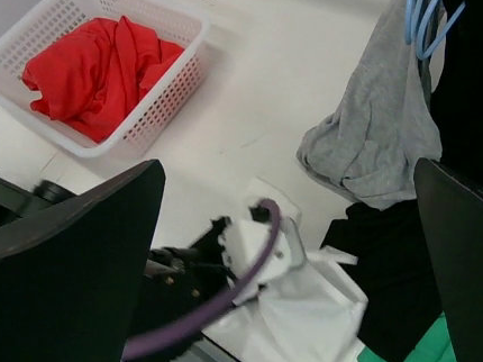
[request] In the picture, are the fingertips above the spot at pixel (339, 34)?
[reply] no
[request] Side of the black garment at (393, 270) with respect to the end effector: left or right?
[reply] right
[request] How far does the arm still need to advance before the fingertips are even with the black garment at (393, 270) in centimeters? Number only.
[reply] 9.2
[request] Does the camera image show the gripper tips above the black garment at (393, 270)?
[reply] yes
